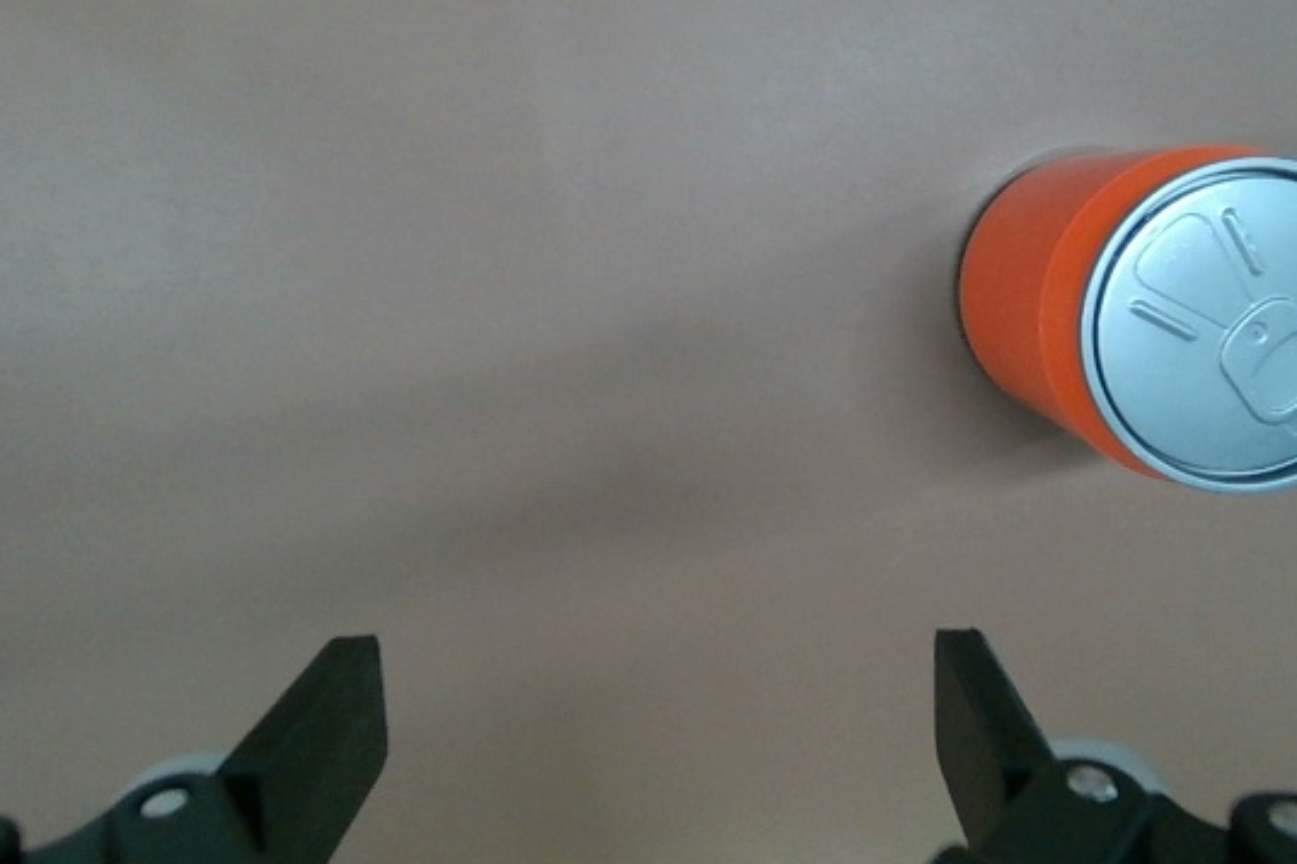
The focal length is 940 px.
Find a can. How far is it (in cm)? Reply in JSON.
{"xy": [1203, 310], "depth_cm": 44.9}
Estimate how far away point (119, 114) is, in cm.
63.3
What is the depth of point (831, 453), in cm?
66.7
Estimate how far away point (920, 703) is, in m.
0.692
